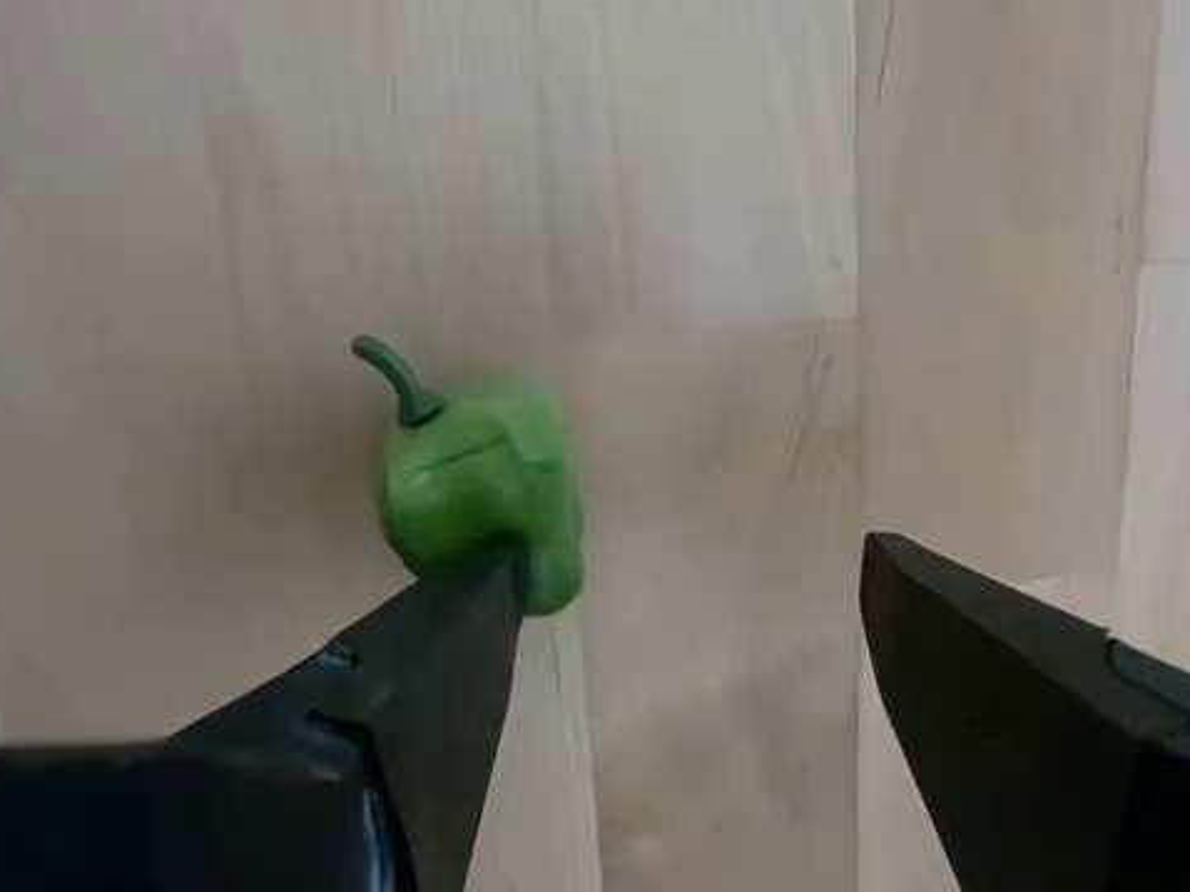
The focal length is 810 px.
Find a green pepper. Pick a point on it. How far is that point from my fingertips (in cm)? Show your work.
Where the fingertips would meet: pixel (675, 584), depth ≈ 10.9 cm
Green pepper: pixel (479, 494), depth ≈ 10.1 cm
Ahead = object depth - fingertip depth = 10.1 - 10.9 = -0.8 cm
Right of the fingertips ≈ -2.5 cm
Down from the fingertips ≈ -1.3 cm
Distance = sqrt(ahead^2 + right^2 + down^2) = sqrt((-0.8)^2 + (-2.5)^2 + (-1.3)^2) = 2.9 cm
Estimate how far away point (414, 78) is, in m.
0.111
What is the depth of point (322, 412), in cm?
11.9
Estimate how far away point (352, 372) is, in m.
0.118
